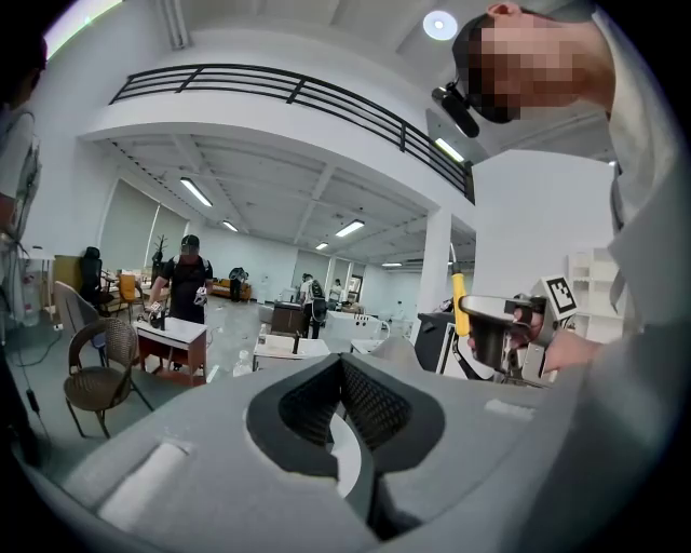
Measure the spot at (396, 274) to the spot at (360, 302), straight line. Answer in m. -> Just about 1.510 m.
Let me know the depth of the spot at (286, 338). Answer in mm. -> 1619 mm.
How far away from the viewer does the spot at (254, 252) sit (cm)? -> That's 500.4 cm.
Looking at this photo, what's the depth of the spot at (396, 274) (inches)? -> Somewhere near 201.4 in.
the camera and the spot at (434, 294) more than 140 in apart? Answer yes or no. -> No.
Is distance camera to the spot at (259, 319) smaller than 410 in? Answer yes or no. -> Yes.
